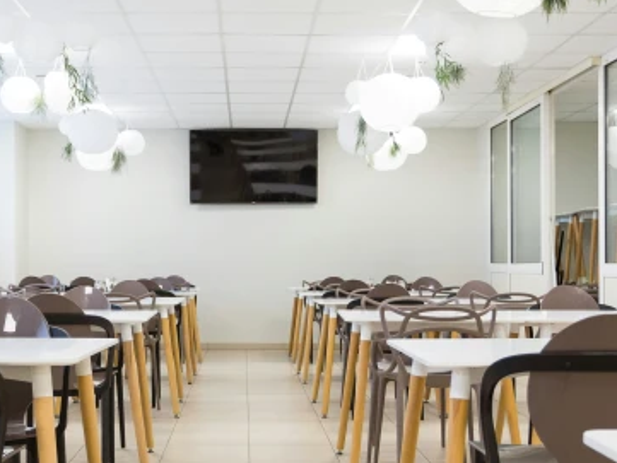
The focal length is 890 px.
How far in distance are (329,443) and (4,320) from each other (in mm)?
2384

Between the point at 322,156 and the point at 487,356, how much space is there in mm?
9262

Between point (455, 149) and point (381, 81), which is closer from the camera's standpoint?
point (381, 81)

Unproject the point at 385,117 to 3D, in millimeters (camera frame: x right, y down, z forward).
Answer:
(428, -642, 5189)

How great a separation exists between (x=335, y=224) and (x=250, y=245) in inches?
44.0

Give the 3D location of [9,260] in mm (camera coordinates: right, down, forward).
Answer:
(-3560, 342, 10409)

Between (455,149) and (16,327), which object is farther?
(455,149)

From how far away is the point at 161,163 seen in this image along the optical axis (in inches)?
444

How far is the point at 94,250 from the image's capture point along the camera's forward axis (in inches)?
441

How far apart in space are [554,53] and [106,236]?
5986 millimetres

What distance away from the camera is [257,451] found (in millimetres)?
4677

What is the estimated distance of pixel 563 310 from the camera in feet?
15.3

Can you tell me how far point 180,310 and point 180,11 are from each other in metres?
2.64

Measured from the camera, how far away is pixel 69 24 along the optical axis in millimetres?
5196

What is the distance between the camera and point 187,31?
675 cm

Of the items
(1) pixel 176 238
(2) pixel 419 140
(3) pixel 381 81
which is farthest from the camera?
(1) pixel 176 238

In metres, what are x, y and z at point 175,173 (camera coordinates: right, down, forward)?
(-1.69, -0.73, 11.31)

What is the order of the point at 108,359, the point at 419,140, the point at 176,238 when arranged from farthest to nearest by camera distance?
the point at 176,238
the point at 419,140
the point at 108,359

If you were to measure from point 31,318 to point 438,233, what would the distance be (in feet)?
29.2

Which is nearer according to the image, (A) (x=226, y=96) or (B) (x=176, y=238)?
(A) (x=226, y=96)

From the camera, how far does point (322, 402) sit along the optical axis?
636 cm

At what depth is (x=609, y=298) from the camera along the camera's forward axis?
763 cm

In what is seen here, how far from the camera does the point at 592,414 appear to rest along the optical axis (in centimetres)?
211
